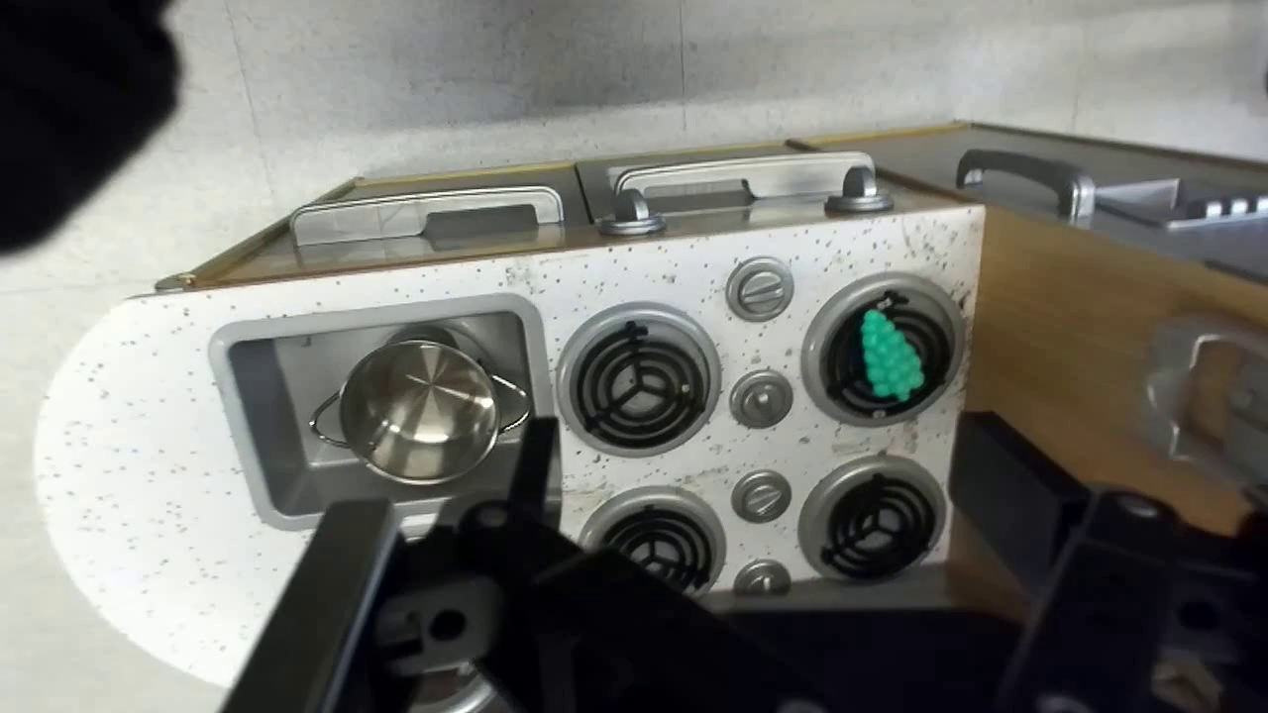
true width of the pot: 5.1 inches.
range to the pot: 23.6 inches.
